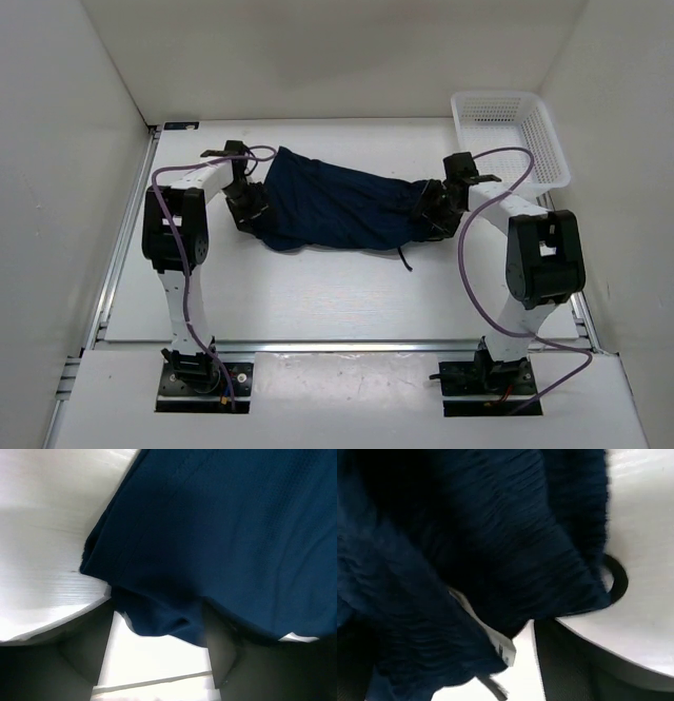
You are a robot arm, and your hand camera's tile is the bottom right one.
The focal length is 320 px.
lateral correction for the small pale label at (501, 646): right
